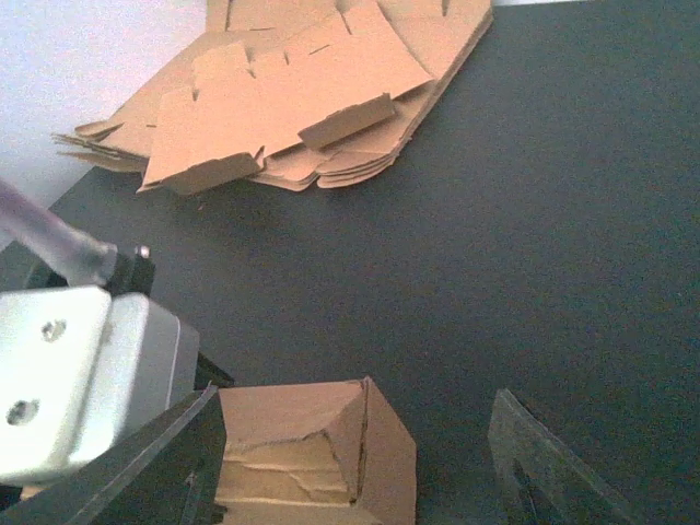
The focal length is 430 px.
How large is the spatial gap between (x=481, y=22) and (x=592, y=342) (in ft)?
1.305

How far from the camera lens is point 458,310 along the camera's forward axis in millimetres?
290

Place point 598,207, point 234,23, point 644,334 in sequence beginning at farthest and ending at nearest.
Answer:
point 234,23, point 598,207, point 644,334

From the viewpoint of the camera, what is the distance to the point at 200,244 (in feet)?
1.406

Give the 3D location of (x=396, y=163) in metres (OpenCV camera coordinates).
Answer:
(0.048, -0.094, 0.403)

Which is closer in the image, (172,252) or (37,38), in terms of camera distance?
(172,252)

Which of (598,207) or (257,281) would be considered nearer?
(598,207)

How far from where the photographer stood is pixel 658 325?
24.3cm

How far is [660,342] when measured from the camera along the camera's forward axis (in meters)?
0.237

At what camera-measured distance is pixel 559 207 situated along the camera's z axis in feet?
1.029

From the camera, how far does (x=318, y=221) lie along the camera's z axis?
391 millimetres

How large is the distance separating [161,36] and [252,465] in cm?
79.7

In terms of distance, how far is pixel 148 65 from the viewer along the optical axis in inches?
28.68

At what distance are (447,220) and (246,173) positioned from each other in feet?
0.690

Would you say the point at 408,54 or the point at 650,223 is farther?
the point at 408,54

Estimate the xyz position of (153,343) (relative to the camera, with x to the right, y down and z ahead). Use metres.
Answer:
(-0.047, 0.020, 0.105)

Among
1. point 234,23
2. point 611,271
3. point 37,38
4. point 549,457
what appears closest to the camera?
point 549,457

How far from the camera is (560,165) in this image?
13.28 inches

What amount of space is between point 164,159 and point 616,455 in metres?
0.499

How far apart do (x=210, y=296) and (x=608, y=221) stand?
318 millimetres

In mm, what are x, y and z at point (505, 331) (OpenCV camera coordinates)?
(101, 43, 270)

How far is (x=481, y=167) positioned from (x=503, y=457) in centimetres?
31.0

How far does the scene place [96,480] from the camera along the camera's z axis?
0.060 meters
